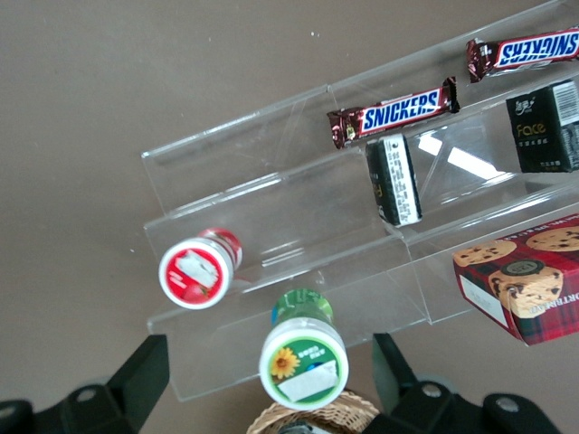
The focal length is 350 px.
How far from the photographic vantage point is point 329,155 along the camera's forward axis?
0.423 meters

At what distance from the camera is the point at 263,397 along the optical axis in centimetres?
46.2

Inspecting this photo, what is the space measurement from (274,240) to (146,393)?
31.9 cm

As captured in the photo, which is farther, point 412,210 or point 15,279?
point 15,279

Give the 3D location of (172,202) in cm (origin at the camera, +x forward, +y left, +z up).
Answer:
(43.3, 15.1, 1.8)

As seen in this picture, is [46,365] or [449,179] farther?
[46,365]

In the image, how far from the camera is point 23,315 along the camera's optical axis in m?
0.451

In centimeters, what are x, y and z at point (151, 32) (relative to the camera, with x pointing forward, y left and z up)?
(41.1, 16.9, 22.1)

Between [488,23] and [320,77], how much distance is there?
20.6 cm

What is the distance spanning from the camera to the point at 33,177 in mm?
431

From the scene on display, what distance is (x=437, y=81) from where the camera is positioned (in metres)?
0.414

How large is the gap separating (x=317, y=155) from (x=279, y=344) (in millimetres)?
266

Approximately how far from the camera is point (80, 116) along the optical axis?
42.3 centimetres

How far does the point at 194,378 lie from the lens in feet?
0.988

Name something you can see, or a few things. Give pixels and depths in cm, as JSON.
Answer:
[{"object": "green gum", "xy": [304, 358], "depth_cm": 21.0}, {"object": "adjacent red gum", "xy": [201, 268], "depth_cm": 26.8}]

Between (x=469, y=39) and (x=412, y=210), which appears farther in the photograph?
(x=469, y=39)

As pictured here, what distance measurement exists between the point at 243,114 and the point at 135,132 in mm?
135

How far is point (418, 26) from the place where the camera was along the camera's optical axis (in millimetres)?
407
